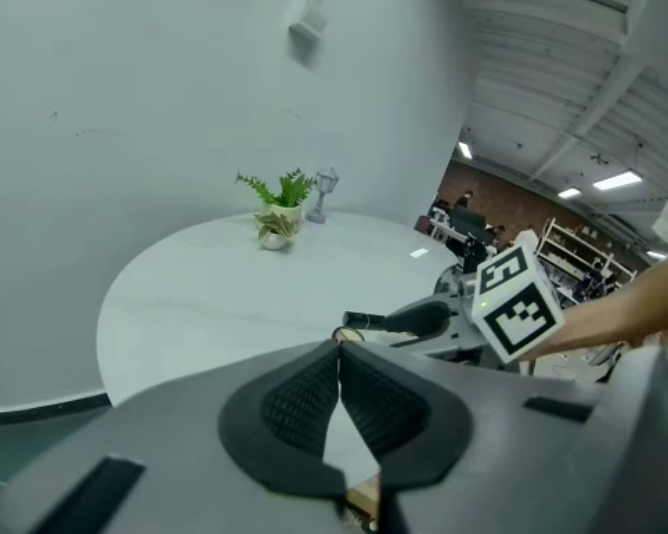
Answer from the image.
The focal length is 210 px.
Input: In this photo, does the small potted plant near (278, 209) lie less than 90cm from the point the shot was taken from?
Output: yes
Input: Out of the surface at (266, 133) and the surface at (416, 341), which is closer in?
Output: surface at (416, 341)
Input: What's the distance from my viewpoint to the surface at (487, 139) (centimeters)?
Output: 317.5
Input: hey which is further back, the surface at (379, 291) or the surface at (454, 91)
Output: surface at (454, 91)
